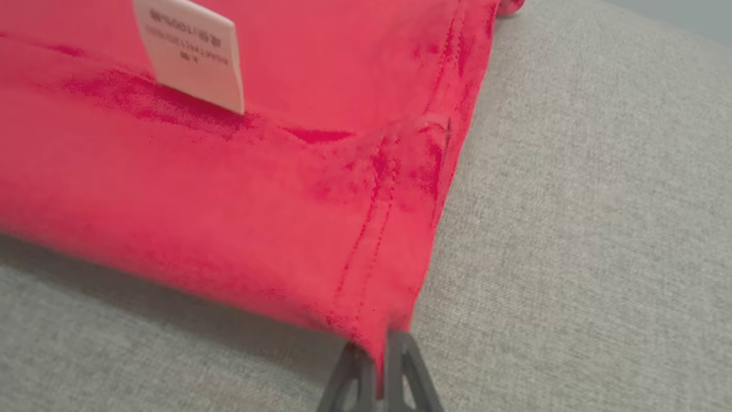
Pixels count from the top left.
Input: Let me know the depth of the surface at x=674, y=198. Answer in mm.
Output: about 183 mm
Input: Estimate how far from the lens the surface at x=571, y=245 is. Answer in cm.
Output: about 15.5 cm
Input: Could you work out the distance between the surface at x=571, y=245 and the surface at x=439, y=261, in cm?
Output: about 4.6 cm
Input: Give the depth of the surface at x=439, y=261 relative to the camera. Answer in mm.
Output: about 140 mm
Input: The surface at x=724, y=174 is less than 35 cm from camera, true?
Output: yes
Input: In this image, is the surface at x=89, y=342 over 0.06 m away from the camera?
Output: yes
